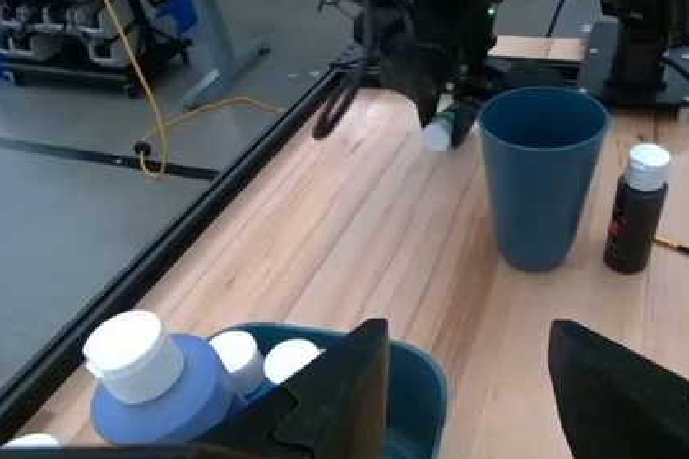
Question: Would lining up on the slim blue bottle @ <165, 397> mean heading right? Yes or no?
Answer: No.

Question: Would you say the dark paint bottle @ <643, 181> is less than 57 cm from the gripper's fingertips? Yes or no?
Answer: Yes.

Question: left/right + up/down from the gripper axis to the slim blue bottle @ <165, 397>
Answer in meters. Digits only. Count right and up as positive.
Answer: (-0.105, -0.060)

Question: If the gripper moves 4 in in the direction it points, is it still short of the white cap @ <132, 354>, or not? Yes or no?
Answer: No.

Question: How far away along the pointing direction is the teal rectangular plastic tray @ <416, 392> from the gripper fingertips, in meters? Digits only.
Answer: 0.149

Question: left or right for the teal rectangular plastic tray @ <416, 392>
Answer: left

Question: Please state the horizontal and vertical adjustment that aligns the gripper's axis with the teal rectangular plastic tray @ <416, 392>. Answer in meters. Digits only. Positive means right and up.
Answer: (-0.014, -0.113)

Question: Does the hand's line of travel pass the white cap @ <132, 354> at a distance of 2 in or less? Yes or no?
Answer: No.

